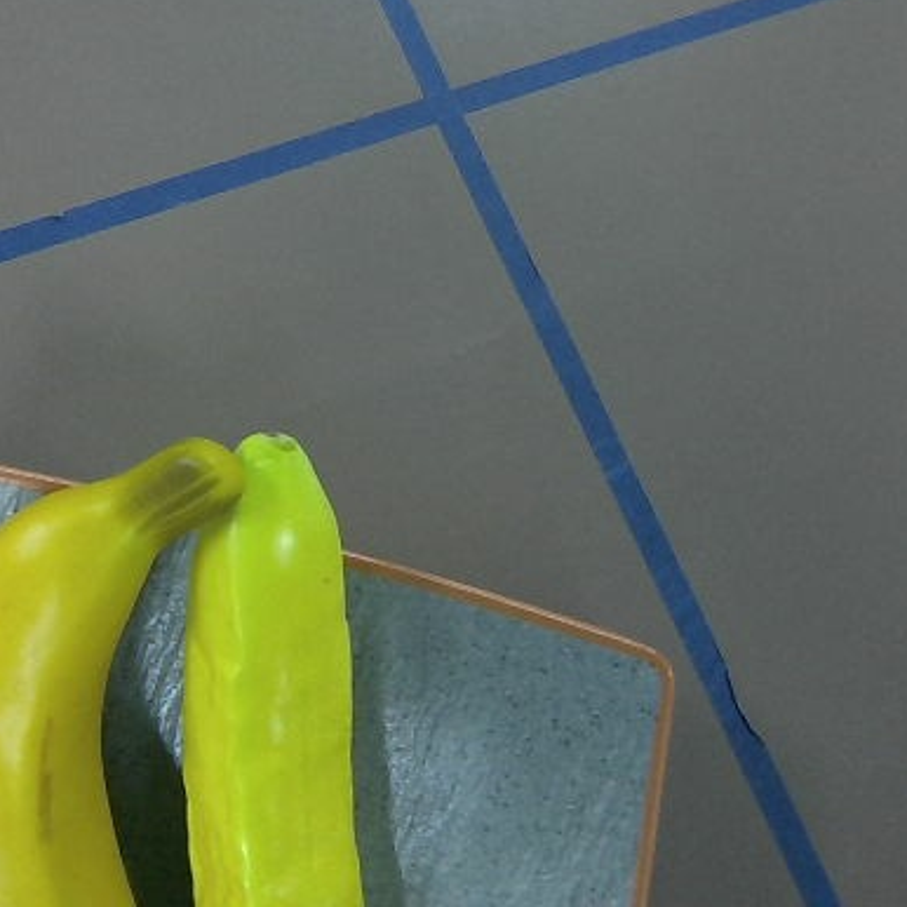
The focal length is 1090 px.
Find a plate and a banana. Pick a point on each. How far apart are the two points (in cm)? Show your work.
Plate: pixel (513, 720), depth ≈ 27.2 cm
Banana: pixel (266, 673), depth ≈ 23.6 cm
Difference in the image plane ≈ 6.1 cm
Depth difference = 27.2 − 23.6 = 3.6 cm
Straight-line distance = √(difference in the image plane² + depth difference²) = √(6.1² + 3.6²) = 7.1 cm
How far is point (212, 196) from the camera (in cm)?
35.7
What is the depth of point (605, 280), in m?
0.371
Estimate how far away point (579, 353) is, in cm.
36.2
